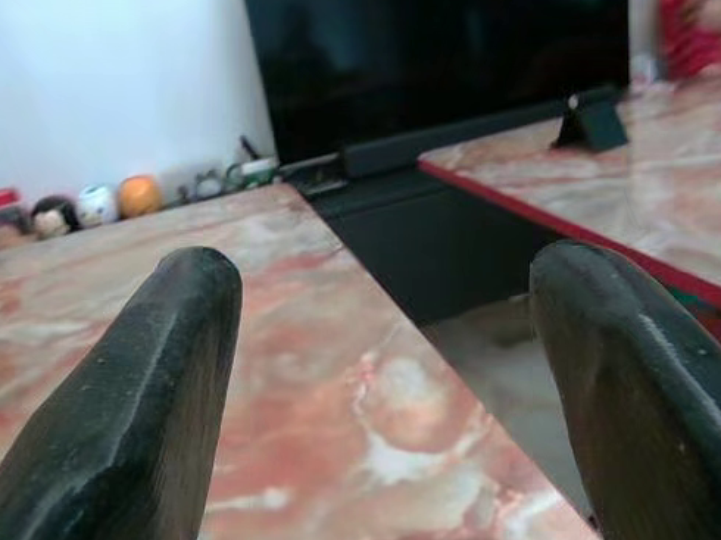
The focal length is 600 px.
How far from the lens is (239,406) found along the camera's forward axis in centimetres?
40.0

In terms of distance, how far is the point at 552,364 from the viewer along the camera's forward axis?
99 mm

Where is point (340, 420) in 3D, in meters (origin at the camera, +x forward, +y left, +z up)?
(0.368, 0.012, -0.092)

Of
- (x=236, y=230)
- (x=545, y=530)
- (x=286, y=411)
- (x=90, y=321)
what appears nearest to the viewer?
(x=545, y=530)

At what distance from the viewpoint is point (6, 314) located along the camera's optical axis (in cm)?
63.1

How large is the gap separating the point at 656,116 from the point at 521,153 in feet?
0.77

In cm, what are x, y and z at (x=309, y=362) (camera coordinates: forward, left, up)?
(43.7, 3.7, -6.7)

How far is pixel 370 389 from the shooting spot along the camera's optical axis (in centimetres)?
39.3

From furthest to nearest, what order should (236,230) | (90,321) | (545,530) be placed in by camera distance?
(236,230) → (90,321) → (545,530)

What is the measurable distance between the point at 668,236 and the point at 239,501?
416 mm

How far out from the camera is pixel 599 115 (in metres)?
0.79

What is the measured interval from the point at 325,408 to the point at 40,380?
0.848 feet

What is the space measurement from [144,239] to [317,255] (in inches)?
12.08

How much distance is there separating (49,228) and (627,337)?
1.54 m

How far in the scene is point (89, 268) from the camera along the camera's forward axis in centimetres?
72.8

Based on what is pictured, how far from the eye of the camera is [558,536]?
26.7 centimetres

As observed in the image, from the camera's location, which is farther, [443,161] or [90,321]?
[443,161]

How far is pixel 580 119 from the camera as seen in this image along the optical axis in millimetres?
781

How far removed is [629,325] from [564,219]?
0.55m

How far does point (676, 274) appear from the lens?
0.47 metres

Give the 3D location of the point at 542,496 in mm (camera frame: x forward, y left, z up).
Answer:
(289, -87, -108)

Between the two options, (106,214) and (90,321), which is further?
(106,214)

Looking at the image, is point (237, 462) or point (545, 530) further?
point (237, 462)
